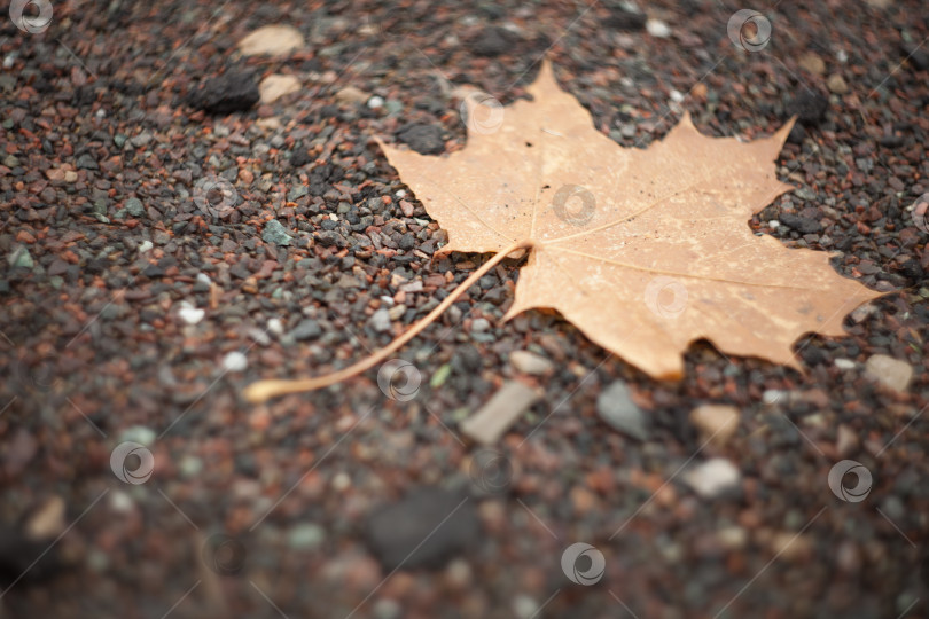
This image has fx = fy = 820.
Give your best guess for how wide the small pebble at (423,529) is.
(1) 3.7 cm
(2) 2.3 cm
2

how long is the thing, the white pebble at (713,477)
1.2 cm

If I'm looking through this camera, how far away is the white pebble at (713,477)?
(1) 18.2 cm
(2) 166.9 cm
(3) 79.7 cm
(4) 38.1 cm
1

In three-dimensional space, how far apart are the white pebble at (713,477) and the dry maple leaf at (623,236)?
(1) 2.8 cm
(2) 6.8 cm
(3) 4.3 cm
2

